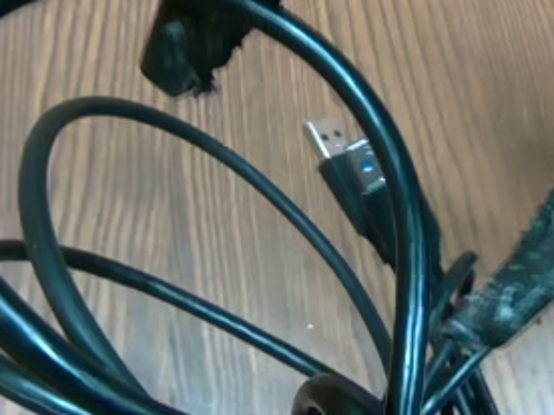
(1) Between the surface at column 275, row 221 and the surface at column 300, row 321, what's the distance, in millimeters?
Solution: 58 mm
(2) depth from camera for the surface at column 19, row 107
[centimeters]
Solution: 40.4 cm
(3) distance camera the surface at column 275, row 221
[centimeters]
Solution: 36.0 cm
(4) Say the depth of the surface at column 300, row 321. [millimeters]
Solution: 333 mm
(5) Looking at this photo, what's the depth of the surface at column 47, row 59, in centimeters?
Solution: 41.9 cm
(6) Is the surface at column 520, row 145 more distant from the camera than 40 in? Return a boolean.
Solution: false
